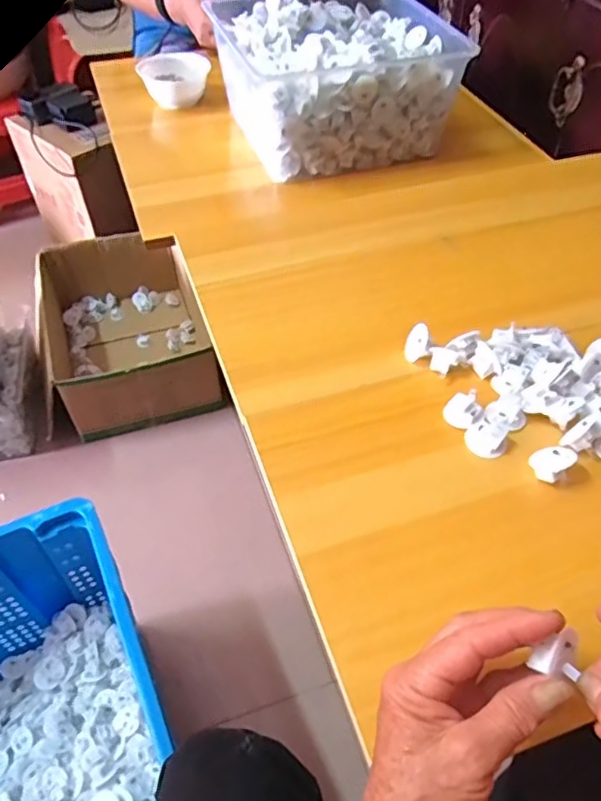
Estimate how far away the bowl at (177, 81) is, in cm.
96.6
